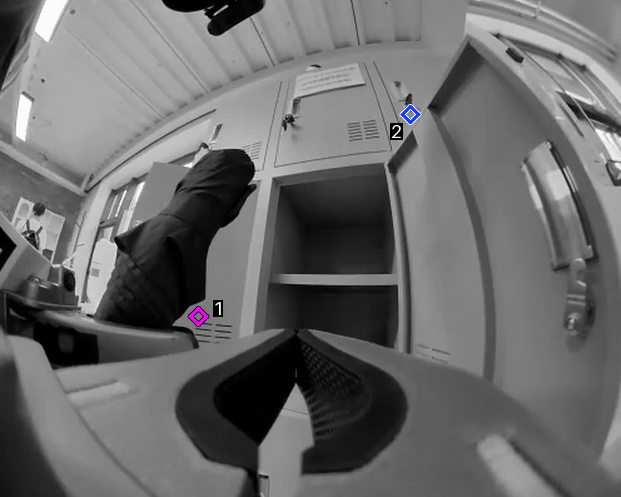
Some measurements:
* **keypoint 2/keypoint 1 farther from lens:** keypoint 2
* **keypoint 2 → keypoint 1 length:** 619 mm
